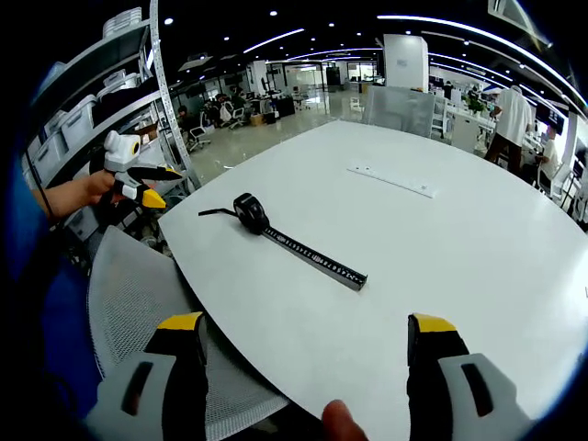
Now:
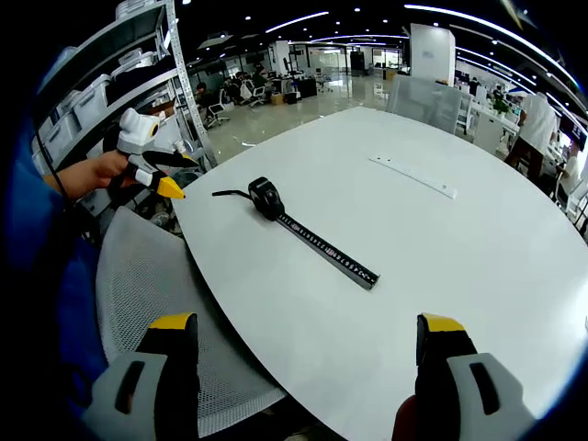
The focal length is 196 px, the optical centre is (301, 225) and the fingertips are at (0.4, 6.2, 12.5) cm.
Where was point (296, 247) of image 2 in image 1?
[283, 257]
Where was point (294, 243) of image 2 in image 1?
[281, 254]
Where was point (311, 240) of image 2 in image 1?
[298, 249]
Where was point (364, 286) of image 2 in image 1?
[352, 287]
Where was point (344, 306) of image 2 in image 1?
[335, 309]
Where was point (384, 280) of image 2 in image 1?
[372, 281]
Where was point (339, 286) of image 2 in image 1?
[328, 290]
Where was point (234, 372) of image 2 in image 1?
[232, 383]
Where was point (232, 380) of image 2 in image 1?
[230, 391]
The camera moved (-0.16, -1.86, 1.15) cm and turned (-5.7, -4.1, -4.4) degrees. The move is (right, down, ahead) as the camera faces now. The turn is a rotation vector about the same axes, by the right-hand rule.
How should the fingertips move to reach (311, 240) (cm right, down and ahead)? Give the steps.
Match in image 1: (298, 249)
Lens distortion: small
Without the rotation = (298, 249) rotated by (5.7, 4.1, 4.4) degrees = (311, 230)
Parallax in y = 230 - 240 = -10 px
Pixels from centre = 230 - 225 = 5 px
Depth = (focal length * move down - pixels from centre * move ahead) / parallax = (196 * (-1.86) - 5 * 1.15) / (-10) = (-364.56 - 5.75) / (-10) = -370.31 / (-10) = 37.0 cm
Right of the camera = (x - centre x) * depth / focal length = (311 - 301) * 37.0 / 196 = 1.9 cm
Down from the camera = (y - centre y) * depth / focal length = (240 - 225) * 37.0 / 196 = 2.8 cm
From the fingertips = (right, down, depth) - fingertips = (1.9, 2.8, 37.0) - (0.4, 6.2, 12.5) = (1.5, -3.4, 24.5) cm
Between the fingers? no
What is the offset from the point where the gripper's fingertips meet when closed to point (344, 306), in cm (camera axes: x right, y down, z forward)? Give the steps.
Match in image 1: (335, 309)
Lens distortion: small
Without the rotation = (335, 309) rotated by (5.7, 4.1, 4.4) degrees = (342, 291)
Parallax in y = 291 - 306 = -15 px
Pixels from centre = 291 - 225 = 66 px
Depth = (focal length * move down - pixels from centre * move ahead) / parallax = (196 * (-1.86) - 66 * 1.15) / (-15) = (-364.56 - 75.9) / (-15) = -440.46 / (-15) = 29.4 cm
Right of the camera: about 7.0 cm
Down from the camera: about 13.2 cm
From the fingertips = (right, down, depth) - fingertips = (7.0, 13.2, 29.4) - (0.4, 6.2, 12.5) = (6.6, 7.0, 16.9) cm
Between the fingers? no
